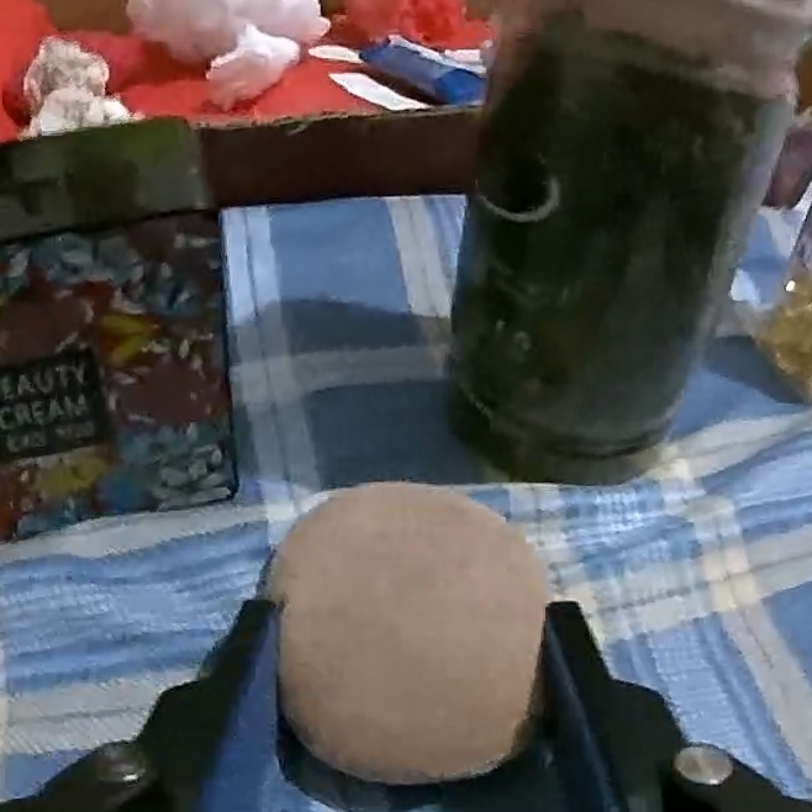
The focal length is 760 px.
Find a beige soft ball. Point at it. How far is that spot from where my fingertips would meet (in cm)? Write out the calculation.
Where the fingertips would meet: at (407, 627), depth ≈ 13.1 cm
Beige soft ball: at (410, 596), depth ≈ 11.0 cm
Ahead = object depth - fingertip depth = 11.0 - 13.1 = -2.1 cm
Right of the fingertips ≈ 0.0 cm
Down from the fingertips ≈ -1.0 cm
Total distance = sqrt(ahead^2 + right^2 + down^2) = sqrt((-2.1)^2 + 0.0^2 + (-1.0)^2) = 2.3 cm
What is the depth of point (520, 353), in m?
0.145
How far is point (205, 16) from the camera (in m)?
0.288
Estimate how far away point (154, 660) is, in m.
0.120
